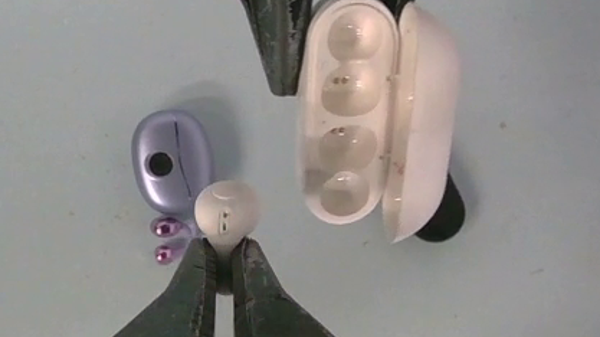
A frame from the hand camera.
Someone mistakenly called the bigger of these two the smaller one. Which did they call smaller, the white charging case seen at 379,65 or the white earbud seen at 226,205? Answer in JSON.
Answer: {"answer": "the white charging case"}
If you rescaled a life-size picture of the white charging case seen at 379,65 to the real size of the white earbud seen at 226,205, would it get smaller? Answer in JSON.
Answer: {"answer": "yes"}
